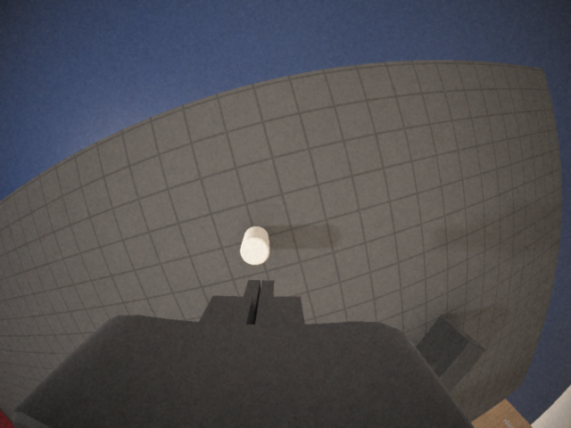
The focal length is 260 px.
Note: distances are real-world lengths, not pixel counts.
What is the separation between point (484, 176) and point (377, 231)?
15.0cm

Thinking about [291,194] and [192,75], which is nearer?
[291,194]

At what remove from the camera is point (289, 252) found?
0.23m

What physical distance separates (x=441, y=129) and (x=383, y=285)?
16.7cm

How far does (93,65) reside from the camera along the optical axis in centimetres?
69.9

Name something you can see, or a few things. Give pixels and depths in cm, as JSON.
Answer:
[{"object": "cylinder", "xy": [255, 246], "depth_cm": 18.4}]

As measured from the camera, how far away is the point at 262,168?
8.33 inches

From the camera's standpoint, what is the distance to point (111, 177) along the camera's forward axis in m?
0.20

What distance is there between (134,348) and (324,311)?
21.9cm

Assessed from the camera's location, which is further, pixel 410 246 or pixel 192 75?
pixel 192 75

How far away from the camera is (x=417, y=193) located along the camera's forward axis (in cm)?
22.6

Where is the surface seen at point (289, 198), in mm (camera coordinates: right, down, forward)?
(3, -13, 218)

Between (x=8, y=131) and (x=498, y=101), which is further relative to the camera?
(x=8, y=131)

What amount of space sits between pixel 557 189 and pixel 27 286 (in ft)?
2.55

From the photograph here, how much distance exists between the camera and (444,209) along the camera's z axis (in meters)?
0.23

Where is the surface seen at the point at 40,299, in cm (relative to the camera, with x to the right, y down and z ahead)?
(-31.3, 10.9, 21.4)

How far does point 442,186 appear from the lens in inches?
8.95

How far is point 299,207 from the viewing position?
22.0 cm
